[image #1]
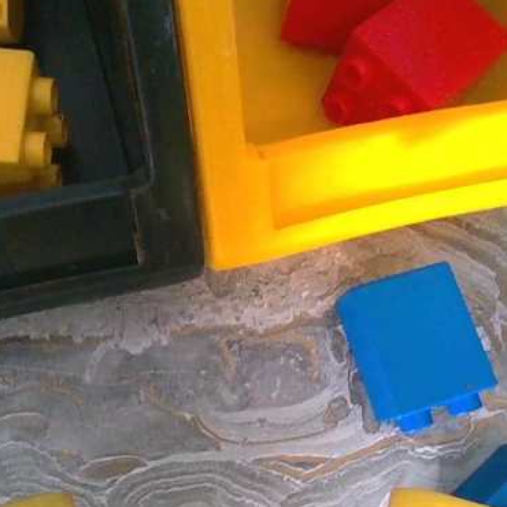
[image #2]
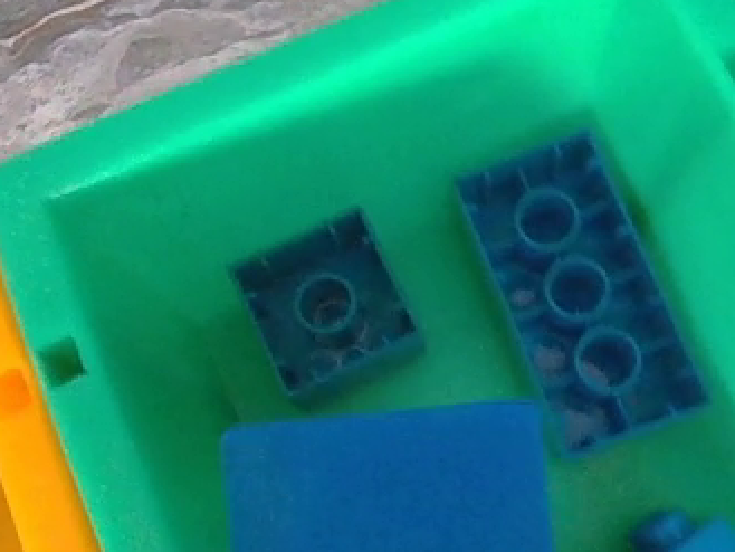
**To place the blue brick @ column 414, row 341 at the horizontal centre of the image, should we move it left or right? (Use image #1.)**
left

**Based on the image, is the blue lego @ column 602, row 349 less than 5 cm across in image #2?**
yes

